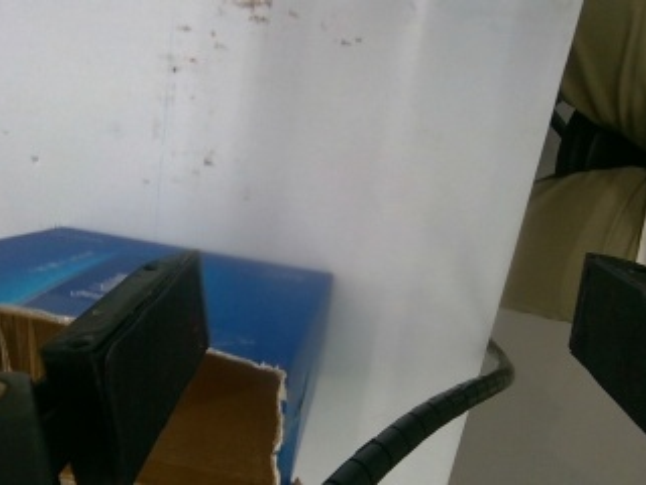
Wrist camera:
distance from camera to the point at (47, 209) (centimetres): 39.4
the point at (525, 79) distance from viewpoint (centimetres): 31.3
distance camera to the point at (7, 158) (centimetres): 39.0
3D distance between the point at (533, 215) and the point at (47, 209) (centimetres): 47.9
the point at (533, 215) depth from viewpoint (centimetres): 46.7
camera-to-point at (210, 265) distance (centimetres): 34.4
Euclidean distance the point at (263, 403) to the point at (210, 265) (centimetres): 11.7
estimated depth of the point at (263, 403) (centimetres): 35.0
